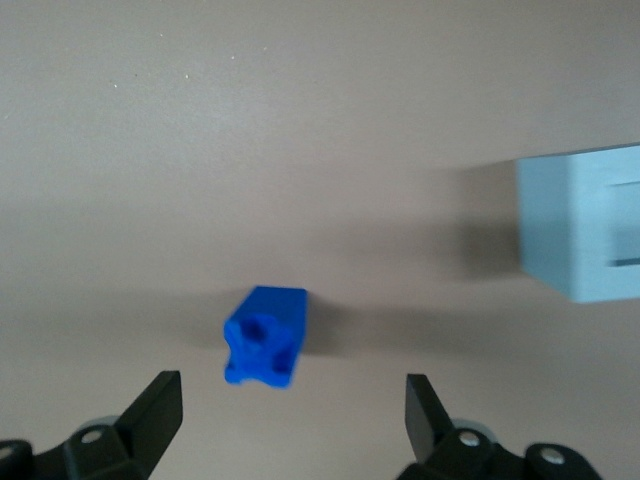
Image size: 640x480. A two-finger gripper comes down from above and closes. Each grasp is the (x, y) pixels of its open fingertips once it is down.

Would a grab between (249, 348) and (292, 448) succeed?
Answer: No

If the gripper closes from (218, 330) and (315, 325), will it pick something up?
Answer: Yes

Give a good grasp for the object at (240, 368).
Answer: [[219, 336], [313, 341]]

